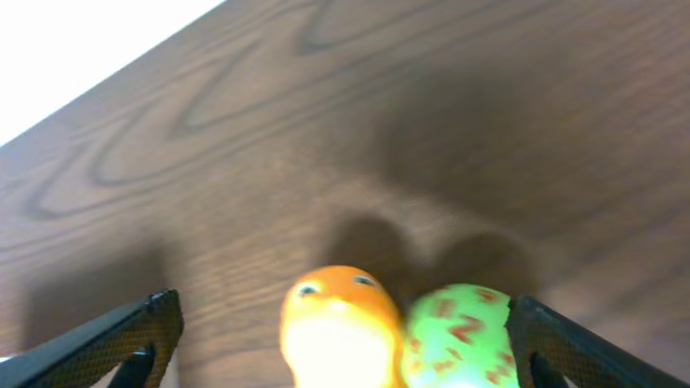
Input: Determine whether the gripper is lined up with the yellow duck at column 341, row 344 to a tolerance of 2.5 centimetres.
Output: no
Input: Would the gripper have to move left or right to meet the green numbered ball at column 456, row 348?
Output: right
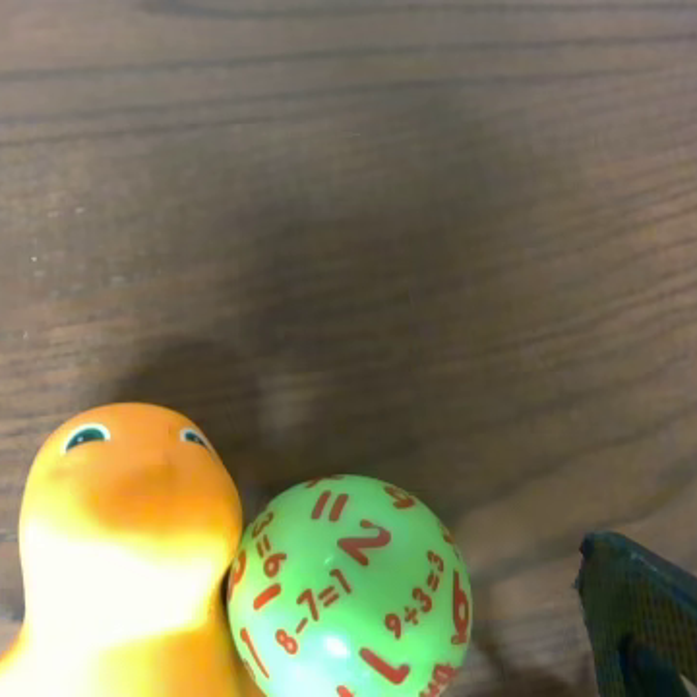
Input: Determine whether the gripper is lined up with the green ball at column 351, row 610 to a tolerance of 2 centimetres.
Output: no
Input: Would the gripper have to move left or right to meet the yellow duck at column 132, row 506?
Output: left
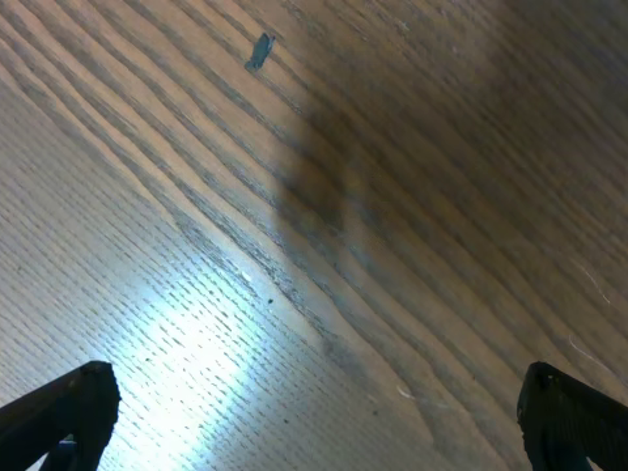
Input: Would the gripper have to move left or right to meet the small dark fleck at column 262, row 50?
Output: left
